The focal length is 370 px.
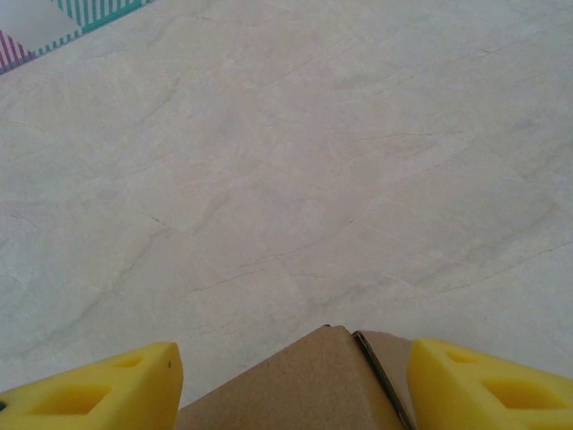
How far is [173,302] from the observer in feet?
0.921

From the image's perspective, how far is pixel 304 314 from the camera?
0.241 metres

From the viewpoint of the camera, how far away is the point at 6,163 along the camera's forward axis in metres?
0.419

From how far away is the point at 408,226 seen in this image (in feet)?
0.766

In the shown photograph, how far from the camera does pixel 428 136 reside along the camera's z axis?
0.246 m

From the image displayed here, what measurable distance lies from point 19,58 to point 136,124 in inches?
11.01

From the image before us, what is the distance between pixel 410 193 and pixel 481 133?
2.26 inches

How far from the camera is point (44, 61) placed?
45.1cm

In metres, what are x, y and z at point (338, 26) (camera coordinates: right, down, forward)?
(0.042, -0.152, 0.300)

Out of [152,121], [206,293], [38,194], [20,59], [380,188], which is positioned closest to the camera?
[380,188]

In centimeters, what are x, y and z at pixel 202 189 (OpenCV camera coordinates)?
(-6.8, -2.1, 30.2)

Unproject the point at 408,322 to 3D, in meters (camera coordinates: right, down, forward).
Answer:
(0.071, 0.063, 0.217)

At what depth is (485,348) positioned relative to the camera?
0.651ft

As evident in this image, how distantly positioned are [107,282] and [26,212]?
0.486 feet

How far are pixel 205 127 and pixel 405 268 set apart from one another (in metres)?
0.203

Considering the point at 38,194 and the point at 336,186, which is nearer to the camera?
the point at 336,186

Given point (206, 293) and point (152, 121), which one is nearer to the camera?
point (206, 293)

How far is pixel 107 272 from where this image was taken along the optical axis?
0.315 metres

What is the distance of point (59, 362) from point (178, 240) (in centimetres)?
14.5

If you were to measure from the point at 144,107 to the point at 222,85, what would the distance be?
0.286ft

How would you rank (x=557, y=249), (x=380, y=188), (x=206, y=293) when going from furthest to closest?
(x=206, y=293) > (x=380, y=188) > (x=557, y=249)

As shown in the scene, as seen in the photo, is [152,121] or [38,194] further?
[38,194]

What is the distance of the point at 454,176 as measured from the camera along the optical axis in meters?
0.232
